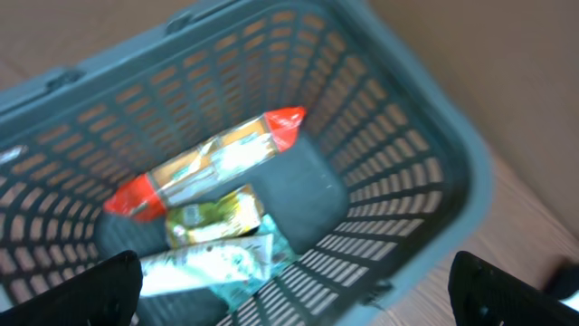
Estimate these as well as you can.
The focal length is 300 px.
Question: how far till the fingertips are even with the basket at (374, 191)
[A] 28.4cm
[B] 16.2cm
Answer: [A]

Question: Need the left-right offset of the basket at (374, 191) wrt the fingertips.
[A] left: 11.9cm
[B] right: 11.9cm
Answer: [B]

Question: Side of the pale green packet at (236, 291) with respect to the end effector: left or right?
[A] left
[B] right
Answer: [A]

